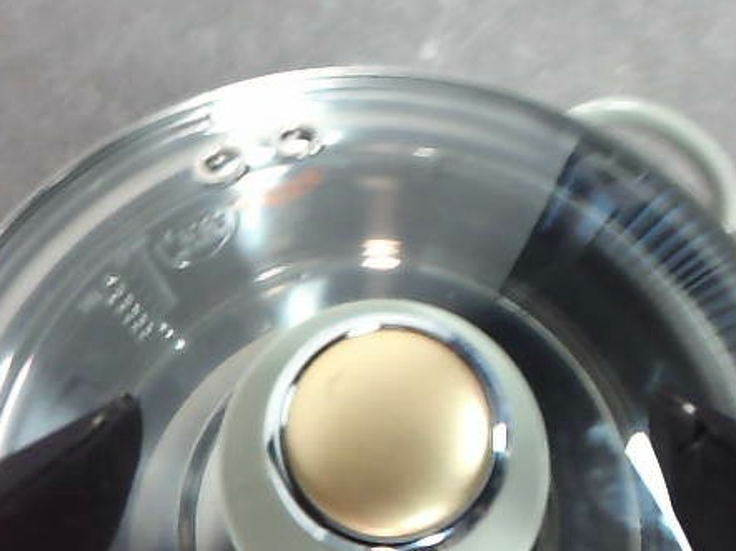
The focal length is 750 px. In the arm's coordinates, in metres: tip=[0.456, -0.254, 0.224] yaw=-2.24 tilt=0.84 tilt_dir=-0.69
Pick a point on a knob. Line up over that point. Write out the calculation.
Knob: pixel (385, 436)
Going straight down, the gripper lands at: (396, 426)
Error right in the picture ≈ -0.002 m
Error up in the picture ≈ -0.002 m
Picture right, in the arm's axes = (cos(yaw), sin(yaw)) = (cos(-2.24), sin(-2.24)) = (-0.620, -0.784)
Picture up, in the arm's axes = (-sin(yaw), cos(yaw)) = (0.784, -0.620)
Move = error right · picture right + error up · picture up = -0.002 · (-0.620, -0.784) + (-0.002) · (0.784, -0.620) = (0.000, 0.003) m
Goal = tip + move = (0.456, -0.254) + (0.000, 0.003) = (0.456, -0.251) m
Distance to move = √(0.000² + 0.003²) = 0.003 m
Lined up to begin with (within 0.02 m)? 0.003 < 0.02, so yes
